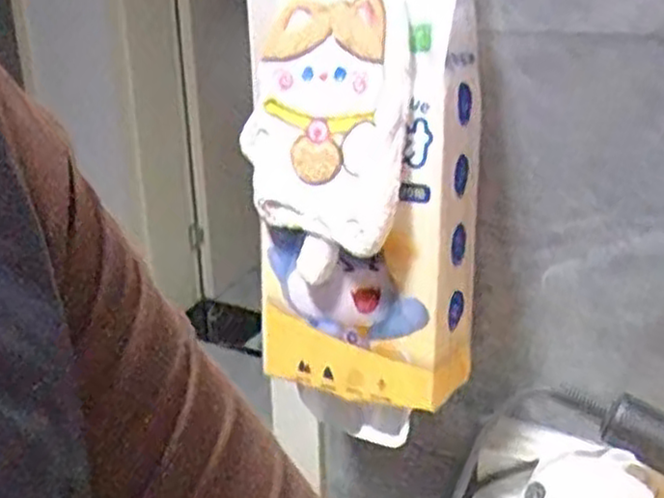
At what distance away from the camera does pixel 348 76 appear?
1.854 ft

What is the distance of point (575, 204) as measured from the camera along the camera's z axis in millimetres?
604

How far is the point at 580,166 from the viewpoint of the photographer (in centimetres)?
58.6

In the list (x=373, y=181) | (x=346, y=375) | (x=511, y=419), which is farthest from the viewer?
(x=511, y=419)

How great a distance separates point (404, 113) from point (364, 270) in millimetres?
127

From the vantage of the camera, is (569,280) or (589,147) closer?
(589,147)

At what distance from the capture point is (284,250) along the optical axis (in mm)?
621

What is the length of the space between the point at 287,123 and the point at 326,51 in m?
0.063

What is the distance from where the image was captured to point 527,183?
0.625m

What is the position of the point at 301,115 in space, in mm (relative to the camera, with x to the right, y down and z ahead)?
(-23, -103, 593)

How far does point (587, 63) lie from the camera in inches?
21.74

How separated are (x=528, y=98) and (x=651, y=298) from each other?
0.596 feet

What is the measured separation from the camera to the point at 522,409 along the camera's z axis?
70.0 cm

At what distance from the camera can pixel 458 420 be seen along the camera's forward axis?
0.755m

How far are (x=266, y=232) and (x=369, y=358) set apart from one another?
0.436ft

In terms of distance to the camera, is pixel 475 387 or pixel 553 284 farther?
pixel 475 387

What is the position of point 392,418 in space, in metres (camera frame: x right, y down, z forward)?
(0.049, 0.139, 0.642)

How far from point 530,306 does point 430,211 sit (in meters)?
0.167

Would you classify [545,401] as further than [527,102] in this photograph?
Yes

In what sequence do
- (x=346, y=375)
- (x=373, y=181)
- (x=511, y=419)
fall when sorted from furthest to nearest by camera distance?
(x=511, y=419) → (x=346, y=375) → (x=373, y=181)

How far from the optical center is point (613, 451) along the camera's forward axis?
0.530m

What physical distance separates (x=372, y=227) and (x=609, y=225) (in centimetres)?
18.4

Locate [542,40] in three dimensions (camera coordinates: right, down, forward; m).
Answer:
(0.149, -0.148, 0.548)
